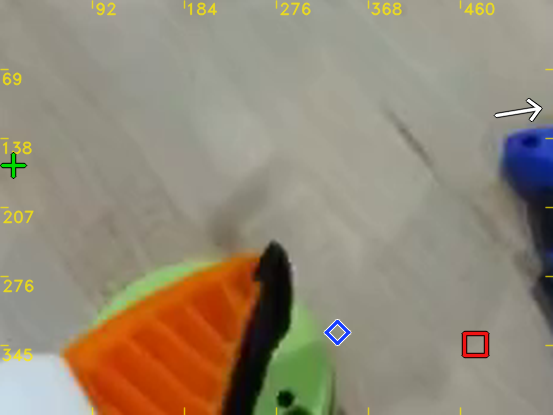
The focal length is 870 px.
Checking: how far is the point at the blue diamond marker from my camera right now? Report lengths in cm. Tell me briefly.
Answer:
Its depth is about 34.2 cm.
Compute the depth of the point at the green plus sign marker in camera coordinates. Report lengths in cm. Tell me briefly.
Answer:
The camera is 35.7 cm from the point at the green plus sign marker.
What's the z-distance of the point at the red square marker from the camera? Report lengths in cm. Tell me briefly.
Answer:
Maybe 34.1 cm.
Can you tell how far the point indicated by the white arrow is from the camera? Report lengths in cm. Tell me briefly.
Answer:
That's 36.8 cm.
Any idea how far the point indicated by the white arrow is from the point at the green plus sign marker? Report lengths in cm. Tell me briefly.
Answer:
Roughly 21.2 cm in a straight line.
